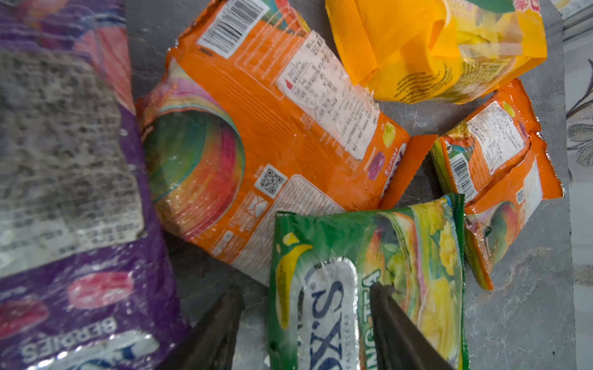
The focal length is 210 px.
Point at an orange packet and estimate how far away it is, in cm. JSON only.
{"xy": [264, 136], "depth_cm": 9.5}
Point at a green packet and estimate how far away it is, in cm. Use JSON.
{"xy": [334, 253], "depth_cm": 9.7}
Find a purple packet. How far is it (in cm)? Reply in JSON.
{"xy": [89, 303], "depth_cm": 6.8}
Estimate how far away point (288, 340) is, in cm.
8.8
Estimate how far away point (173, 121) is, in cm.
8.5
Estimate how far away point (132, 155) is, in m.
0.072
